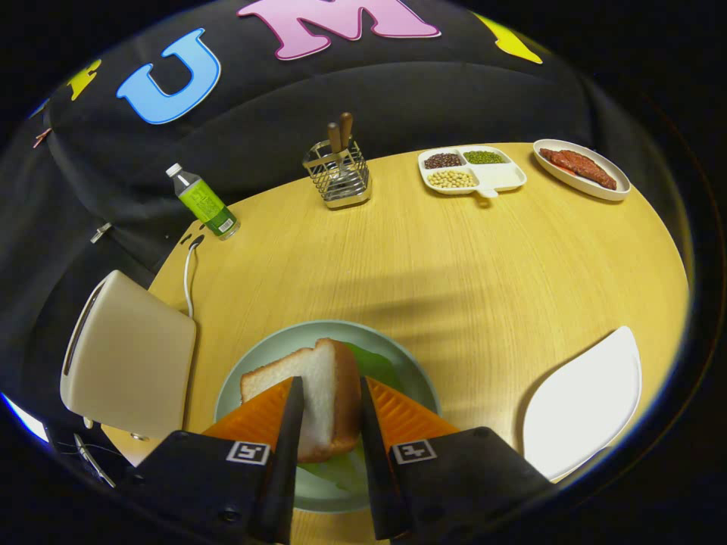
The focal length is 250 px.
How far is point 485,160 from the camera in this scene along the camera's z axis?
1.093 ft

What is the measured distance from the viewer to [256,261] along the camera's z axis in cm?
36.5

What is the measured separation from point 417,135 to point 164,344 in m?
0.622

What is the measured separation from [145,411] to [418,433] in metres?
0.274

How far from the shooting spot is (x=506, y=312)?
190 millimetres

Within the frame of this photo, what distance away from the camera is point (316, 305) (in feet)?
0.866

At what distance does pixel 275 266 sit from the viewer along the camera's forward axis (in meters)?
0.340

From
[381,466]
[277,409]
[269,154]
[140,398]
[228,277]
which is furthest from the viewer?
[269,154]

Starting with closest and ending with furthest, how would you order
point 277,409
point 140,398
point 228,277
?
point 277,409
point 140,398
point 228,277

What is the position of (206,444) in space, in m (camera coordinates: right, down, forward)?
(-0.052, 0.069, 0.052)

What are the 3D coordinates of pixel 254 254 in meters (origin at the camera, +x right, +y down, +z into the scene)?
(-0.178, -0.035, 0.381)

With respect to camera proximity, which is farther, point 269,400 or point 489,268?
point 489,268

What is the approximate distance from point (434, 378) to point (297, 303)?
17.4 centimetres

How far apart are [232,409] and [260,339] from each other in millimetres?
100

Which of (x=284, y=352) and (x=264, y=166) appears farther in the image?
(x=264, y=166)

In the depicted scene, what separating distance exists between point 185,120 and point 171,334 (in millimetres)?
588

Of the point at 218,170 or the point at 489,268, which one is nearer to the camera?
the point at 489,268

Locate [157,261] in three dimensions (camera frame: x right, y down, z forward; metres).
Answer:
(-0.802, -0.062, 0.729)

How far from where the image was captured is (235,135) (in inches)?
17.68

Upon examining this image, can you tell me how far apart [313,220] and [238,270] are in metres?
0.155

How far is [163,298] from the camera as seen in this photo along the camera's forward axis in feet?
1.342

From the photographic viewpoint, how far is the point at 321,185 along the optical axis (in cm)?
36.5

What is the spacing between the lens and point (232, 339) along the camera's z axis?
265 mm
